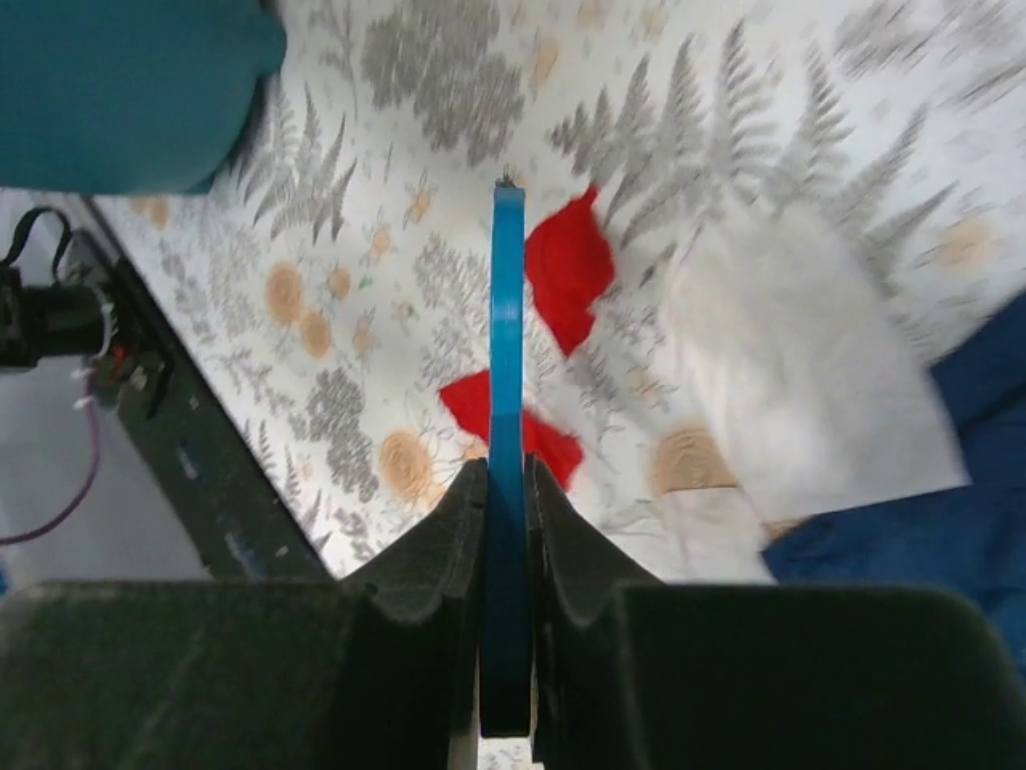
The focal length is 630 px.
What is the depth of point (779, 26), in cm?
22.3
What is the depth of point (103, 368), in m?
0.577
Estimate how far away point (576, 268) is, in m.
0.282
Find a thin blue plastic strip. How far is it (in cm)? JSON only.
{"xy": [507, 597], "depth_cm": 11.7}
